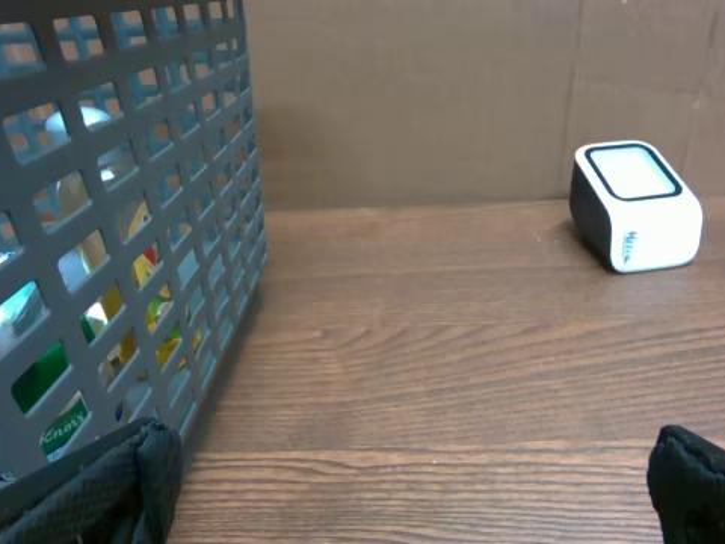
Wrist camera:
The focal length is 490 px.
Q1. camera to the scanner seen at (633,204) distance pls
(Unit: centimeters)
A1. About 41.9 cm

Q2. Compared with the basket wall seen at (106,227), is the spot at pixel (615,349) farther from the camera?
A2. Yes

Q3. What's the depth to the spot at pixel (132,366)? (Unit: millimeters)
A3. About 212 mm

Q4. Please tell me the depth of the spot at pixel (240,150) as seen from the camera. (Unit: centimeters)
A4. About 34.7 cm

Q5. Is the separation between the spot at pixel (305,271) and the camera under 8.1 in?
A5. No

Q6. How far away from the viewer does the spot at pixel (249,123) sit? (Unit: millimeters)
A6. About 364 mm

